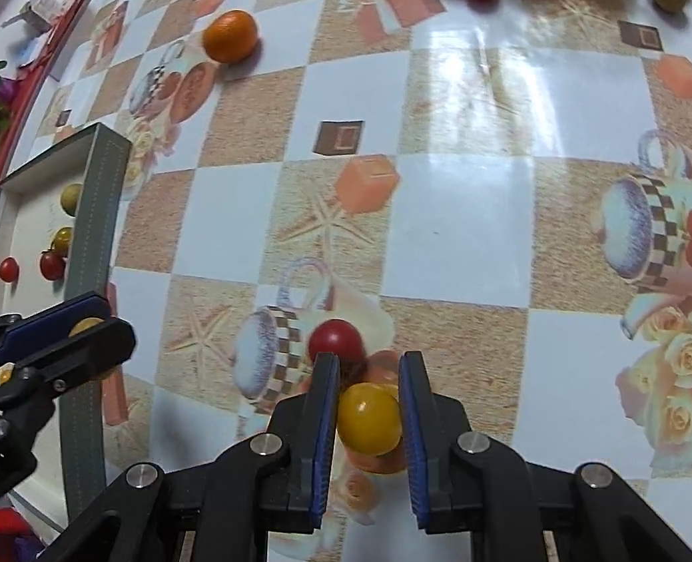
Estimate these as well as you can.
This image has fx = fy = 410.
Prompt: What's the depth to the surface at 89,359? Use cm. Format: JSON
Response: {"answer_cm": 12.9}

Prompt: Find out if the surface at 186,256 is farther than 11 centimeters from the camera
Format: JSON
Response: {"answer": true}

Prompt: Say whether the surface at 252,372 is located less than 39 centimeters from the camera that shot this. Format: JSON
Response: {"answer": true}

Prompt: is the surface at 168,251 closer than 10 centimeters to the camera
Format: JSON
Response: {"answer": false}

